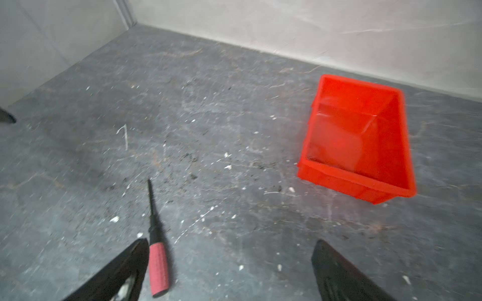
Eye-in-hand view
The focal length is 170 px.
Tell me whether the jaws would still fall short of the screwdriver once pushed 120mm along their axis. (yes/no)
no
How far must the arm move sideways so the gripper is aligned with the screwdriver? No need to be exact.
Just about 97mm left.
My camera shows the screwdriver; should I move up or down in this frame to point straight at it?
Go down to aim at the screwdriver.
